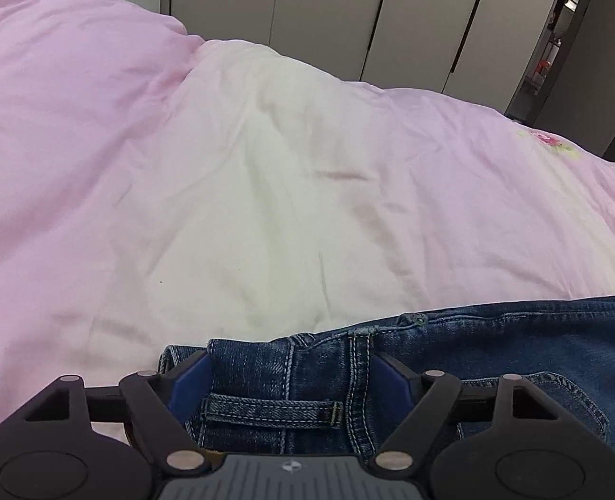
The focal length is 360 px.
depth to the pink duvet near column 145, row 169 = 24.6 centimeters
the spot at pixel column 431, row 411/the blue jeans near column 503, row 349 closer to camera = The spot at pixel column 431, row 411
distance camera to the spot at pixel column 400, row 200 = 27.6 centimeters
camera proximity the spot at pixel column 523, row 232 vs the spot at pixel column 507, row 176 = The spot at pixel column 523, row 232
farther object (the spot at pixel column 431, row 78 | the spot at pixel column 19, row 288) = The spot at pixel column 431, row 78
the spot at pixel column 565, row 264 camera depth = 27.8 centimeters
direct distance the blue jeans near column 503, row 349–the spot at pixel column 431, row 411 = 16.7 centimeters
